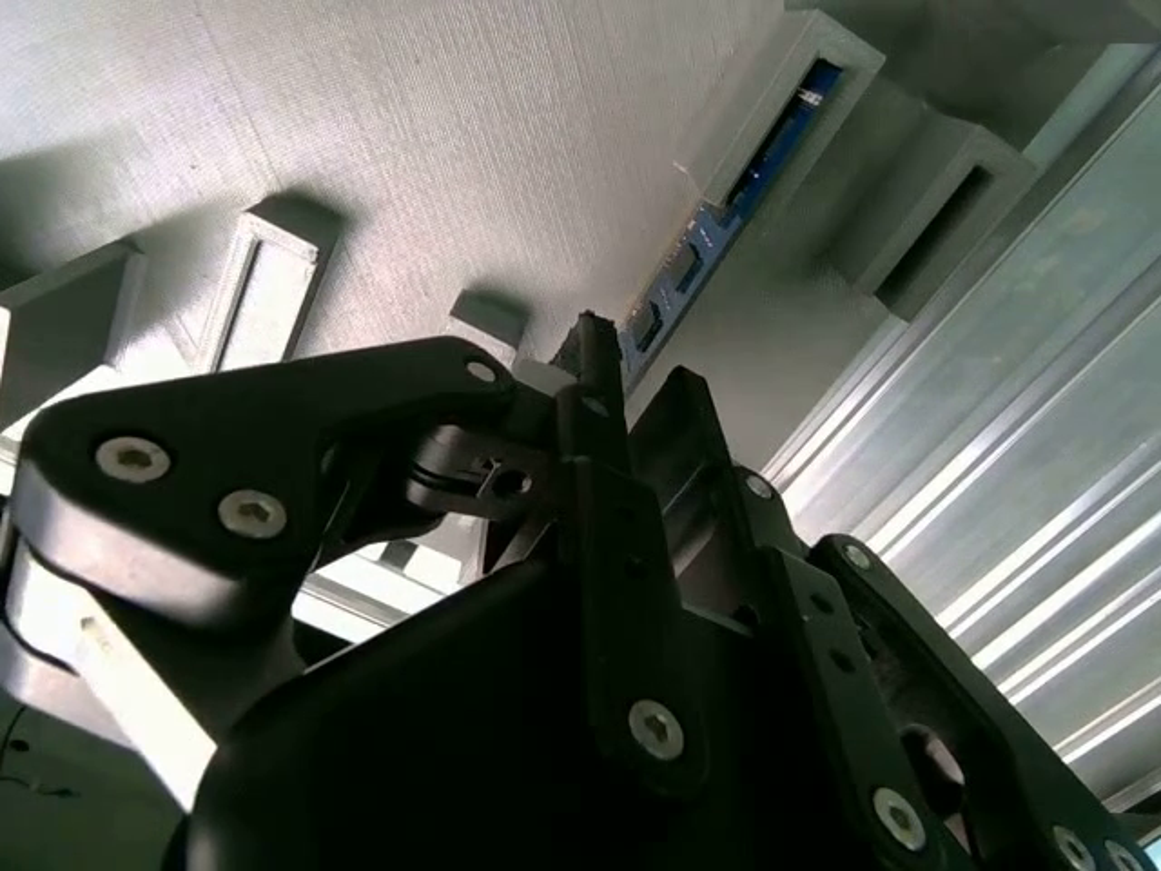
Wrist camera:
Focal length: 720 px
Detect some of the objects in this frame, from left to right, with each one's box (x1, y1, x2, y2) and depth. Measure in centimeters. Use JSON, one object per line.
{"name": "gray rectangular block", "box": [0, 241, 143, 428], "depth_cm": 14.8}
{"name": "gray rectangular block", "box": [200, 196, 339, 372], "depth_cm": 15.3}
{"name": "gray rectangular block", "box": [444, 289, 528, 367], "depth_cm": 16.5}
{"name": "blue circuit board", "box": [620, 60, 842, 390], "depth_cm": 14.3}
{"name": "gray rectangular block", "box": [677, 11, 885, 209], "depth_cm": 13.2}
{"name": "gray rectangular block", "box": [829, 111, 1034, 319], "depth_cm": 13.1}

